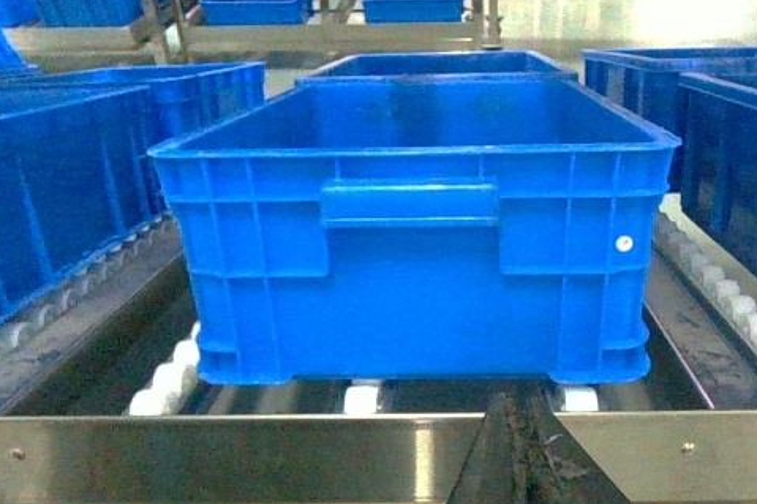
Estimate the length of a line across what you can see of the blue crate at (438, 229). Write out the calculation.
Real span: about 28.7 cm
Endpoints: (182, 229), (650, 229)
Span in the image = 650 - 182 = 468 px
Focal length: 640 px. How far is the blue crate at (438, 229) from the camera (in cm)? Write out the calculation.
Depth = focal length * real span / span in the image = 640 * 28.7 / 468 = 39.2 cm
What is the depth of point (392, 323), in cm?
41.6
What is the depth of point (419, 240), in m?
0.388
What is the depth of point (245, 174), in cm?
37.2
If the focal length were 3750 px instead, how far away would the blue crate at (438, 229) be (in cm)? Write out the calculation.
Depth = focal length * real span / span in the image = 3750 * 28.7 / 468 = 230.0 cm
